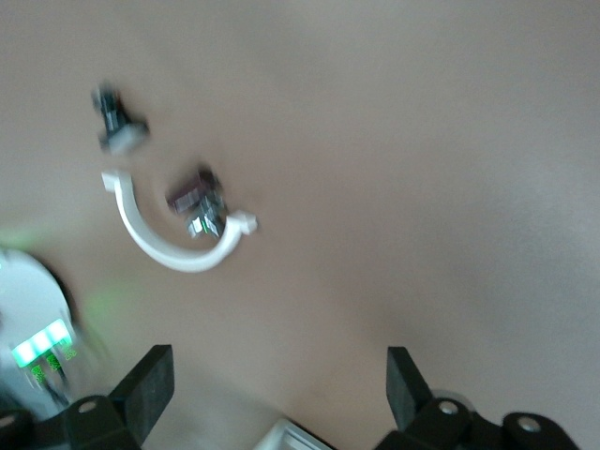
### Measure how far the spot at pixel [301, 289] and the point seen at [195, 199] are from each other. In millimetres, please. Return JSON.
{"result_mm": 165}

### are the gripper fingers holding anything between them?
no, there's nothing held between them.

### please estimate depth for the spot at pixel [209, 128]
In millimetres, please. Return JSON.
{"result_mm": 397}

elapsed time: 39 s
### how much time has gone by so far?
39 seconds have gone by.

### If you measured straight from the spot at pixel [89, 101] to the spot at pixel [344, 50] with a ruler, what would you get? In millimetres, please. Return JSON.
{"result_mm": 308}

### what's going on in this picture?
a blurry view past two black gripper fingers shows a plain beige-grey surface with a curved white piece, a couple of small dark objects, and a round white thing with glowing green lights at the left.

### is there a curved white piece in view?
yes, there is

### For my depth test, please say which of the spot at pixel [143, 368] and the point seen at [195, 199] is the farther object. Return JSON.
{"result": "point seen at [195, 199]"}

